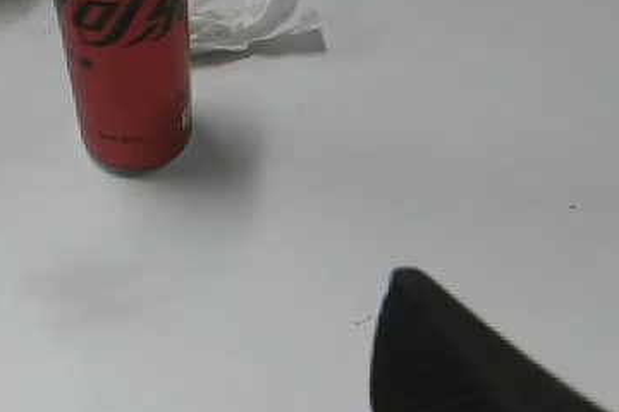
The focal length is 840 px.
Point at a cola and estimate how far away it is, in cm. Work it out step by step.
Location: (117, 9)
Edges: (56, 15), (188, 4)
Apparent size = √((188 − 56)² + (15 − 4)²) = 132 px
True size ≈ 5.3 cm
Depth = focal length × true size ÷ apparent size = 840 × 5.3 ÷ 132 = 33.7 cm
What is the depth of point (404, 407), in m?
0.109
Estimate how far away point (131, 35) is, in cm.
33.4
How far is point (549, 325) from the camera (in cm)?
35.0
